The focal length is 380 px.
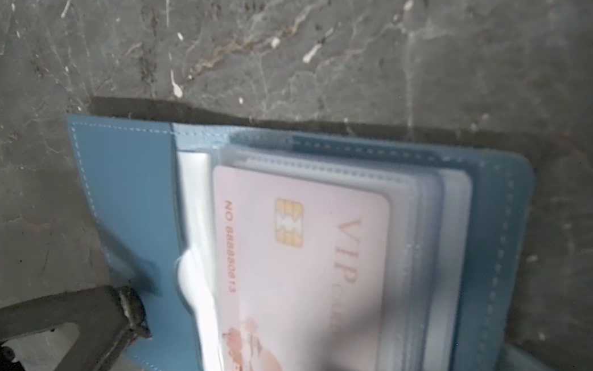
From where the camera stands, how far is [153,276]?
0.489ft

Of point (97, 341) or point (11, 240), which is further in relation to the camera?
point (11, 240)

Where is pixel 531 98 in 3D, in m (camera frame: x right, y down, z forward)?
(0.047, -0.016, 0.076)

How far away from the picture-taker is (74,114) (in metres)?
0.162

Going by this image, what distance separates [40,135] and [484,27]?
193 millimetres

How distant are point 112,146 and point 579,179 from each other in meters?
0.145

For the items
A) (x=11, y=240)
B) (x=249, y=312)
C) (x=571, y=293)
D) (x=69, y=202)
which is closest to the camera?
(x=571, y=293)

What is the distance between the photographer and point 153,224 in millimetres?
144

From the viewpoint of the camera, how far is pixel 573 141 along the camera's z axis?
2.84 inches

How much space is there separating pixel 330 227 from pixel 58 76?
0.144 metres

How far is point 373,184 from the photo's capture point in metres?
0.083

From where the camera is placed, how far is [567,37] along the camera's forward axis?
71 millimetres

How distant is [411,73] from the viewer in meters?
0.089

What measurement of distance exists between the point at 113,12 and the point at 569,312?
0.529 feet

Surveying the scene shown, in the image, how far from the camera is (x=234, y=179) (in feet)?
0.352

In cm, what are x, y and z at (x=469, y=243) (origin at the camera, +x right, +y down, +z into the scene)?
(3.8, 1.2, 8.1)

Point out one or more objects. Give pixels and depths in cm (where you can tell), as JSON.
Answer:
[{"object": "topmost clear plastic sleeve", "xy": [427, 203]}, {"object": "pale pink credit card", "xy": [306, 297], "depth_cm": 9.9}]

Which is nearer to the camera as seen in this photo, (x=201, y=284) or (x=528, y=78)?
(x=528, y=78)
